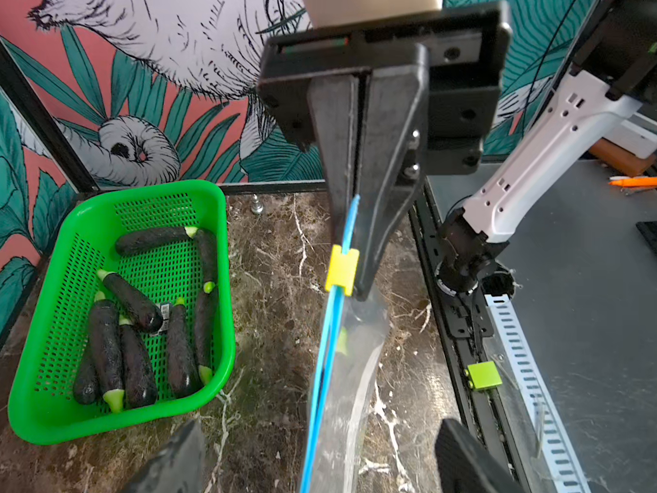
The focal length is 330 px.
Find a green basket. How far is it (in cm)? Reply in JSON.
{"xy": [48, 419], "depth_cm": 40.8}
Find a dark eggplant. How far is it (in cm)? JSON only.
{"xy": [139, 306], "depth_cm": 51.5}
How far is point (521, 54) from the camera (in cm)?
59.9
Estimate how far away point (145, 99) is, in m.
0.639
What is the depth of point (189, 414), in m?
0.465
